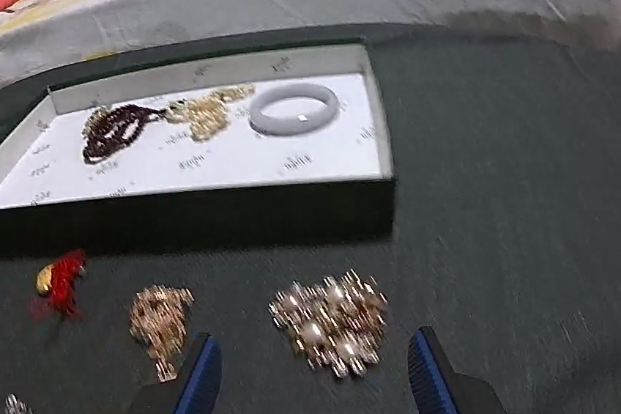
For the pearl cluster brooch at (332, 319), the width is 4.5 cm.
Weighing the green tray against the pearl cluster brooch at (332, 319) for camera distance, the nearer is the pearl cluster brooch.
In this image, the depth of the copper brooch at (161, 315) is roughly 20.2 cm.
